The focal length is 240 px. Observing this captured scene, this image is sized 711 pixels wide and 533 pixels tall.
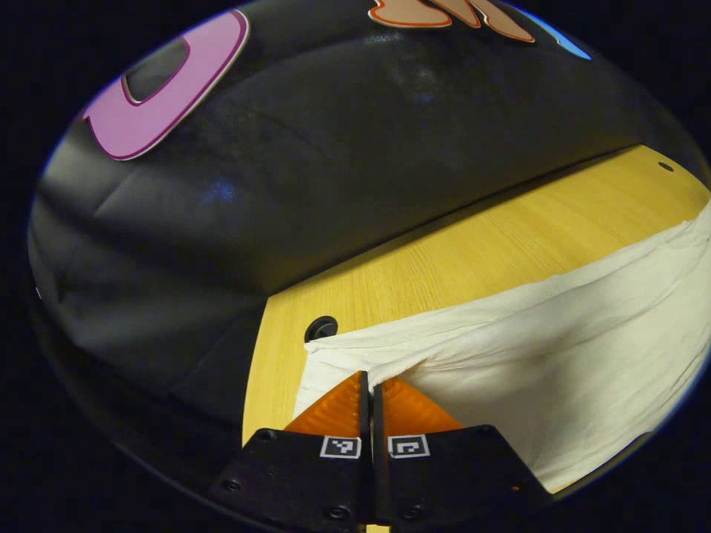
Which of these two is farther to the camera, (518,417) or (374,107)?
(374,107)

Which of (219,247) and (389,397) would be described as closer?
(389,397)

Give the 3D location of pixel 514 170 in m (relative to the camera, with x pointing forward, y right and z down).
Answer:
(0.250, 0.217, -0.155)

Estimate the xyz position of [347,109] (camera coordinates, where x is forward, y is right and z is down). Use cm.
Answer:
(18.3, -1.1, -17.4)

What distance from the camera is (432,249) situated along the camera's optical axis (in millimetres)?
312

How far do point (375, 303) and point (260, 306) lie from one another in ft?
0.686

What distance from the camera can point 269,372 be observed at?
292mm

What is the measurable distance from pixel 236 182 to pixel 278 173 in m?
0.050

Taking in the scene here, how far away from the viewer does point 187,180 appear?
0.679 feet

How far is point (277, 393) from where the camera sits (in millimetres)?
260

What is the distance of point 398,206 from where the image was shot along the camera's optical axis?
0.286m

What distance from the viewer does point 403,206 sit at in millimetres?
288

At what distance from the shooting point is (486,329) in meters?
0.146

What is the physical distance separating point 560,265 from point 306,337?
1.103 ft

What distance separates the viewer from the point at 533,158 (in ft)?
0.764

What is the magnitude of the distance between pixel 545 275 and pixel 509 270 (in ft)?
0.146

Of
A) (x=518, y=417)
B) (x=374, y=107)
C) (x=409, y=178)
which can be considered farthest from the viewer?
(x=409, y=178)

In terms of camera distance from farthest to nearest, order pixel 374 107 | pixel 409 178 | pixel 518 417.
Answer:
1. pixel 409 178
2. pixel 374 107
3. pixel 518 417

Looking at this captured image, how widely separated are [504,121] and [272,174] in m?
0.287

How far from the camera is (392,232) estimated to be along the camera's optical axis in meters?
0.319

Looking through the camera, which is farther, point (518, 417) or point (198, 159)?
point (198, 159)

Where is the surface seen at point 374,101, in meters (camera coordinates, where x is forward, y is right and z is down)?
(0.179, 0.014, -0.186)

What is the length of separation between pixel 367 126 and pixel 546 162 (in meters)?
0.275
